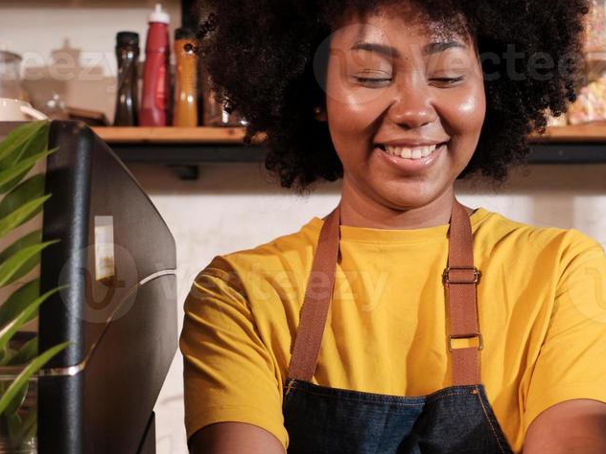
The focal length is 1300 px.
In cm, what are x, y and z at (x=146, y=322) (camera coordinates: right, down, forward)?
(-17, 10, 142)

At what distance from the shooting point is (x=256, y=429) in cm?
128

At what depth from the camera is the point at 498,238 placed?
58.8 inches

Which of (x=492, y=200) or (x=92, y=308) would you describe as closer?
(x=92, y=308)

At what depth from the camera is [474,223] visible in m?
1.52

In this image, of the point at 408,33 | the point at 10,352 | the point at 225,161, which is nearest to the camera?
the point at 10,352

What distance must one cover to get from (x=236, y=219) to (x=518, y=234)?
142cm

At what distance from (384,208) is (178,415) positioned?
56.7 inches

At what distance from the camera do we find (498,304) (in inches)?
56.0

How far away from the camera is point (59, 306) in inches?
44.8

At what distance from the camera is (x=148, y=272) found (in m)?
1.44

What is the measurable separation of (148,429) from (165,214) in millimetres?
1472

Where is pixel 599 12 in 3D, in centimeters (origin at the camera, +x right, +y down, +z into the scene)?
(61, -44, 265)

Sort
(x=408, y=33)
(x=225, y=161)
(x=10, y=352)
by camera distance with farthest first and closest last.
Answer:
(x=225, y=161) > (x=408, y=33) > (x=10, y=352)

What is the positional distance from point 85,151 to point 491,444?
0.52 m

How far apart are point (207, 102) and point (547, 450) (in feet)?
5.16

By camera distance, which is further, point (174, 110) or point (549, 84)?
point (174, 110)

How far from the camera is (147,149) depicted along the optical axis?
2.68 m

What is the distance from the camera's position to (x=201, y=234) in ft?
9.38

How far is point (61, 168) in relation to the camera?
117 cm

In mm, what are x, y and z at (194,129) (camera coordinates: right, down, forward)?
(-213, -191, 2620)

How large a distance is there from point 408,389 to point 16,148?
50 cm
